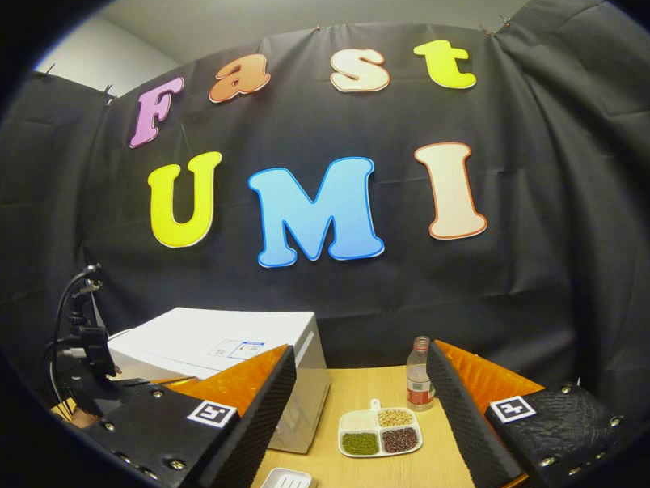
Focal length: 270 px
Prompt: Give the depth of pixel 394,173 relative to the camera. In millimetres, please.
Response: 654 millimetres

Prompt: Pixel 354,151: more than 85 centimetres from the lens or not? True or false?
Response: False

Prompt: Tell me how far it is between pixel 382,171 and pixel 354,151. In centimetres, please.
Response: 10.1 centimetres

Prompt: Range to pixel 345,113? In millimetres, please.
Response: 662 millimetres

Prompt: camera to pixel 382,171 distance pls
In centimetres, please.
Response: 65.9 centimetres

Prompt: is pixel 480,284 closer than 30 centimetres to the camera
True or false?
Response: False

